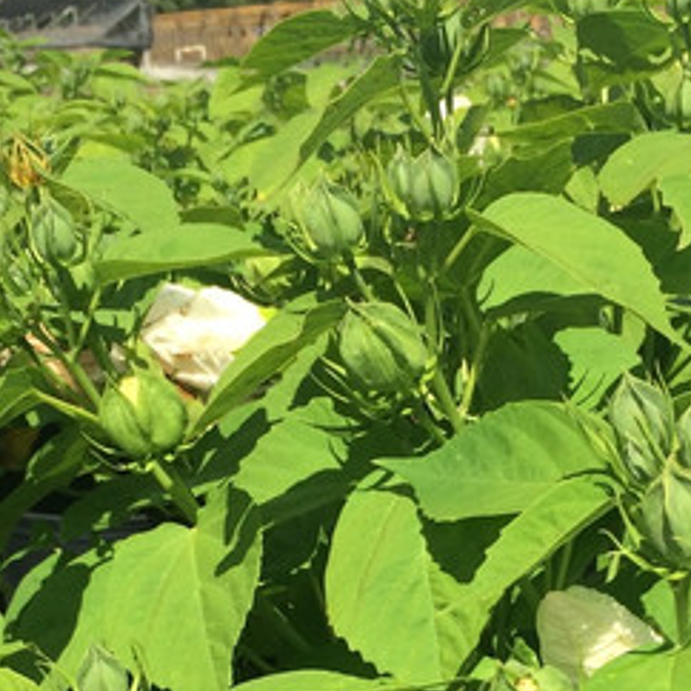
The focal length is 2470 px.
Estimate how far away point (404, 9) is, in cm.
107.6
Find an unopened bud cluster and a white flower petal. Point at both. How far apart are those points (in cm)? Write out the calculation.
Unopened bud cluster: pixel (672, 472), depth ≈ 93.6 cm
White flower petal: pixel (586, 632), depth ≈ 103.7 cm
Offset across the image ≈ 6.3 cm
Depth offset = 103.7 - 93.6 = 10.1 cm
Total distance = √(offset across the image² + depth offset²) = √(6.3² + 10.1²) = 11.9 cm
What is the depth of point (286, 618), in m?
1.33
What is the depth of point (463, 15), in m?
1.09
